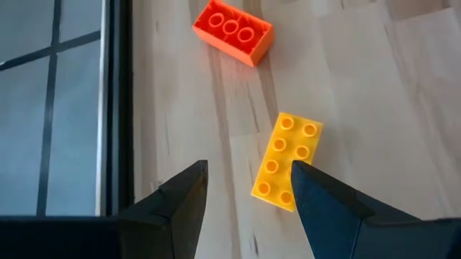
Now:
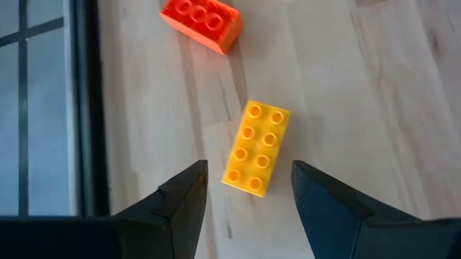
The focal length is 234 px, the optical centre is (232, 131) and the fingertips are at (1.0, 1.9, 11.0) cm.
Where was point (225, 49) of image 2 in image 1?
[256, 61]
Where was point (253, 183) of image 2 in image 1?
[284, 197]
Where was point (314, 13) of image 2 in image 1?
[346, 26]
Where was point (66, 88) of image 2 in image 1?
[99, 98]
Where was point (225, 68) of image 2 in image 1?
[254, 80]
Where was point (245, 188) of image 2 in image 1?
[276, 202]
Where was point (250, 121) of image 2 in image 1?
[281, 133]
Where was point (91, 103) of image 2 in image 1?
[121, 113]
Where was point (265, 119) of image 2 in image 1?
[297, 131]
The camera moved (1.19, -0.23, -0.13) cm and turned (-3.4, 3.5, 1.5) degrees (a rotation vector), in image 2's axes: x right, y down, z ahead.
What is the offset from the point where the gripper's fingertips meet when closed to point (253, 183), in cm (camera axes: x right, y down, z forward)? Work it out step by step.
In image 1: (284, 197)
Lens distortion: small
Without the rotation = (284, 197) rotated by (3.4, -3.5, -1.5) degrees = (270, 180)
Disparity in x = 270 - 253 = 17 px
Pixels from centre = 270 - 232 = 38 px
Depth = (focal length * move right - pixels from centre * move ahead) / disparity = (234 * 1.19 - 38 * (-0.13)) / 17 = (278.46 - (-4.94)) / 17 = 283.4 / 17 = 16.7 cm
Right of the camera = (x - centre x) * depth / focal length = (253 - 232) * 16.7 / 234 = 1.5 cm
Down from the camera = (y - centre y) * depth / focal length = (183 - 131) * 16.7 / 234 = 3.7 cm
From the fingertips = (right, down, depth) - fingertips = (1.5, 3.7, 16.7) - (1.0, 1.9, 11.0) = (0.5, 1.8, 5.7) cm
Between the fingers? no
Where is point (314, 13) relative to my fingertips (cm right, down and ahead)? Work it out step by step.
In image 1: (346, 26)
Lens distortion: small
Without the rotation = (346, 26) rotated by (3.4, -3.5, -1.5) degrees = (329, 9)
Disparity in x = 329 - 314 = 15 px
Pixels from centre = 329 - 232 = 97 px
Depth = (focal length * move right - pixels from centre * move ahead) / disparity = (234 * 1.19 - 97 * (-0.13)) / 15 = (278.46 - (-12.61)) / 15 = 291.07 / 15 = 19.4 cm
Right of the camera: about 6.9 cm
Down from the camera: about -9.9 cm
From the fingertips = (right, down, depth) - fingertips = (6.9, -9.9, 19.4) - (1.0, 1.9, 11.0) = (5.9, -11.8, 8.4) cm
Between the fingers? no
